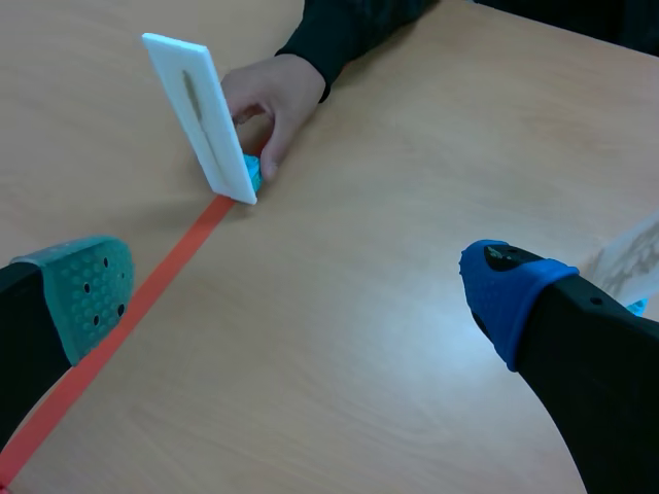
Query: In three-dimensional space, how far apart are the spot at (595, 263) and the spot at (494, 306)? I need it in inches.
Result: Approx. 13.0 inches
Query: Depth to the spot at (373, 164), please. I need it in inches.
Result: Approx. 16.4 inches
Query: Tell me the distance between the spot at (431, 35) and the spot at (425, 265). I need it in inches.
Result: Approx. 13.2 inches
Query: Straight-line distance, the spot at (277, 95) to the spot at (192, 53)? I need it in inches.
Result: Approx. 5.1 inches
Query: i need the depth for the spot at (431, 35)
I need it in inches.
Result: Approx. 20.5 inches
